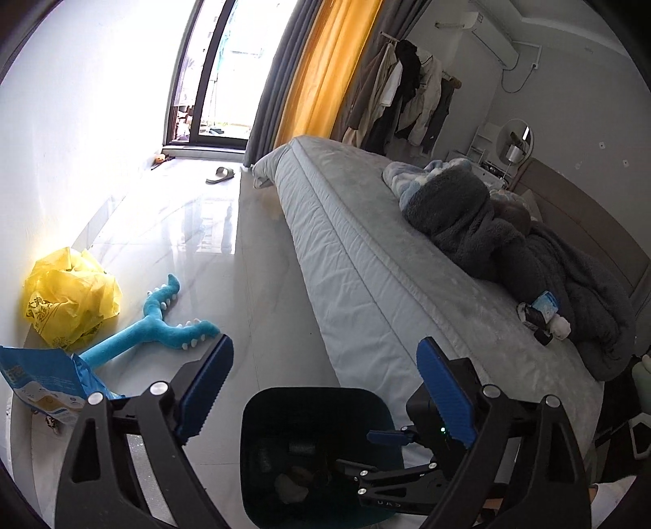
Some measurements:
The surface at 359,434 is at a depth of 36.2 cm.
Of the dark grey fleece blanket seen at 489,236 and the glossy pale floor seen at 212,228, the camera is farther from the glossy pale floor.
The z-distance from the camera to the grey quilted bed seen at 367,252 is 44.6 cm.
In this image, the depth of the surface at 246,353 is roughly 64.1 cm.
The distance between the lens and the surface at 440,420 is 11.9 cm.
